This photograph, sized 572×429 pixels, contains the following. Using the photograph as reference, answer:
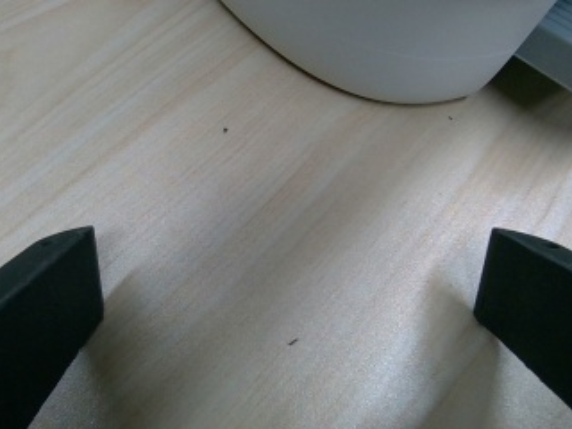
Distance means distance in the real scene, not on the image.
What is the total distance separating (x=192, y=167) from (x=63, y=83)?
5.8cm

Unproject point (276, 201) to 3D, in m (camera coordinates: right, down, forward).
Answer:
(-0.003, -0.004, 0.110)

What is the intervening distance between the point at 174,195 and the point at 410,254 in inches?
2.62

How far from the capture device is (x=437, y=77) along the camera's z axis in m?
0.114

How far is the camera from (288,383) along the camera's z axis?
0.089 m

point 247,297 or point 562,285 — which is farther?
point 247,297

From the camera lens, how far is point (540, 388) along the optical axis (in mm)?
93

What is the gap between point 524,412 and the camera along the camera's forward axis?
90 millimetres

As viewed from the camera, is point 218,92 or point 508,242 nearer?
point 508,242

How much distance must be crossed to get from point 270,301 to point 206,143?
52 mm

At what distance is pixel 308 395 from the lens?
8.8 cm

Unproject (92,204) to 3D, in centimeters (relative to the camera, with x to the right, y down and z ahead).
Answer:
(-5.5, -0.3, 10.5)

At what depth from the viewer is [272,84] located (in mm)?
131

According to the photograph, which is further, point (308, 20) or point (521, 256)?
point (308, 20)

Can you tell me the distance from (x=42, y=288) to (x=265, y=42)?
0.111 m

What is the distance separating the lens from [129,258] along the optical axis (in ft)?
0.325

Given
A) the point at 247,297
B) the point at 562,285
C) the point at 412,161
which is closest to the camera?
the point at 562,285

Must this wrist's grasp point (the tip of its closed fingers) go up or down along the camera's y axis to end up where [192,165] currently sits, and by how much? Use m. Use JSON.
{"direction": "up", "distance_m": 0.021}

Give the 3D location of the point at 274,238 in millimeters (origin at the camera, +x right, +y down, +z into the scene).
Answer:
(-3, 6, 105)

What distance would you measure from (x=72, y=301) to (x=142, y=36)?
0.356ft

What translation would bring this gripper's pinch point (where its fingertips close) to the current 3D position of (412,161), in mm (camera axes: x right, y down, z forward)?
(37, -22, 7)

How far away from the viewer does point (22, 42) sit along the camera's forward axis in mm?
133

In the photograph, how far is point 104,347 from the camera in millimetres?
88

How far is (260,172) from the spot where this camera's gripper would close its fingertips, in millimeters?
21

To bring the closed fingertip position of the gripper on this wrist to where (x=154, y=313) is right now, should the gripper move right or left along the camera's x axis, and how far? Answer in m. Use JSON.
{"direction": "left", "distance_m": 0.033}

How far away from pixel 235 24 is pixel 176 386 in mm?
125

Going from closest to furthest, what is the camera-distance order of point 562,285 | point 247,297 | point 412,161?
point 562,285 < point 247,297 < point 412,161
